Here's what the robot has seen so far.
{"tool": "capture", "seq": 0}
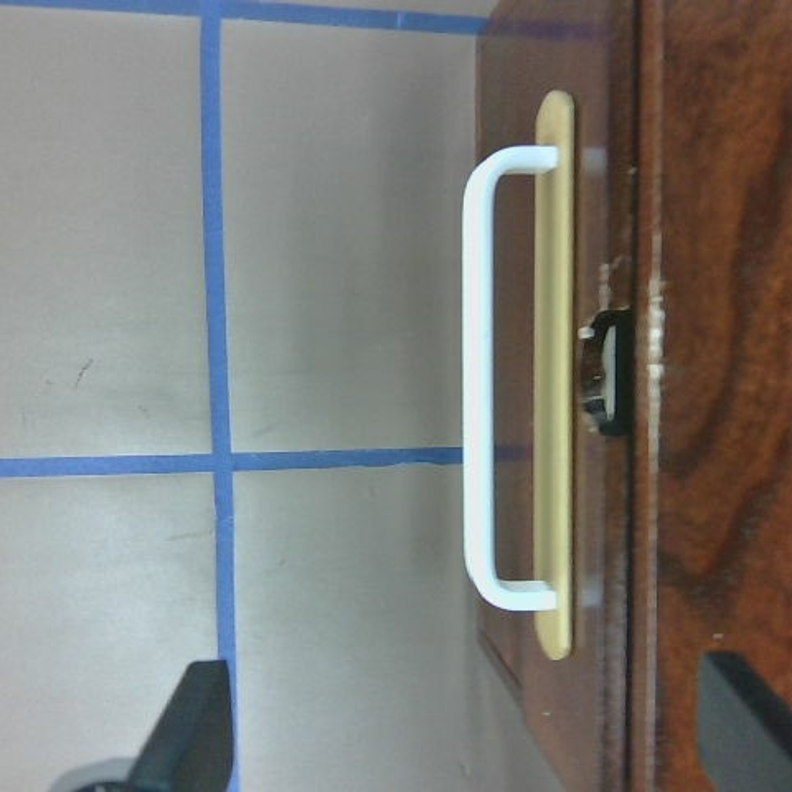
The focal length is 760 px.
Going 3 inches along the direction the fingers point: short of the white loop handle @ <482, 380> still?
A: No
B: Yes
B: Yes
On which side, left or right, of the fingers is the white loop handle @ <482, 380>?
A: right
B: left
A: right
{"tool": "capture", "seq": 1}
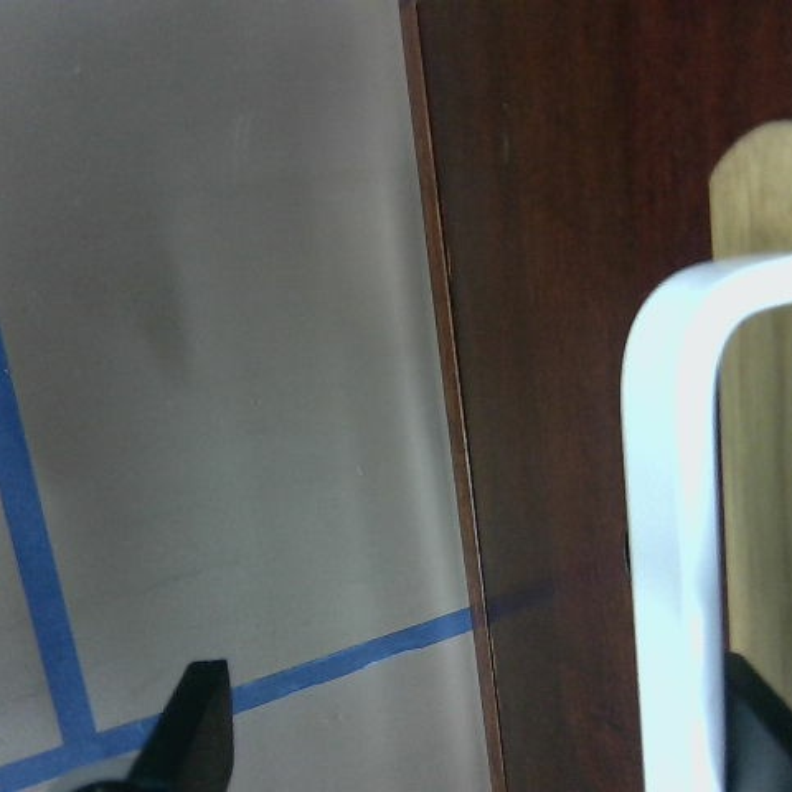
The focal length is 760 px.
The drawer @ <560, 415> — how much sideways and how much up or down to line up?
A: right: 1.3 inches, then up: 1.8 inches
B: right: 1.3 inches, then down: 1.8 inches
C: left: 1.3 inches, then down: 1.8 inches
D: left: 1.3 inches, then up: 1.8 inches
A: right: 1.3 inches, then up: 1.8 inches
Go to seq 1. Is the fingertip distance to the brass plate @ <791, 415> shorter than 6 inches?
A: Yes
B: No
A: Yes
